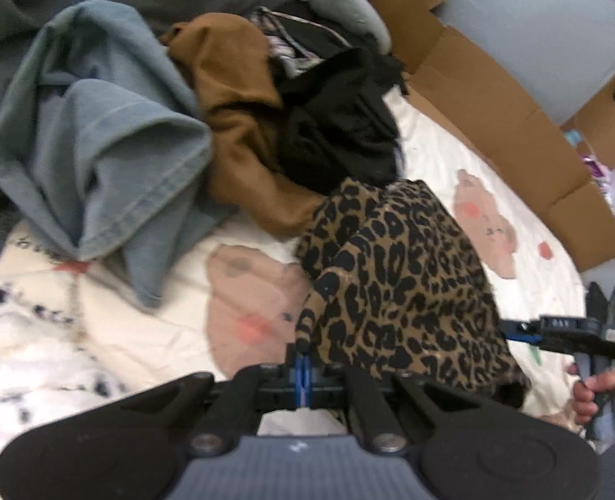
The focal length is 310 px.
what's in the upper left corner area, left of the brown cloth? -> It's a crumpled piece of light blue denim, probably jeans or another denim garment.
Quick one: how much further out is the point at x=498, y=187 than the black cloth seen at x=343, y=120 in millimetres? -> Approx. 285 millimetres
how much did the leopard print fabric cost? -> Can't tell from the photo, since there's no readable price on it.
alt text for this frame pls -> A robot gripper over a leopard-print cloth, with a pile of clothes and a cardboard box on a cream sheet with printed cartoon figures.
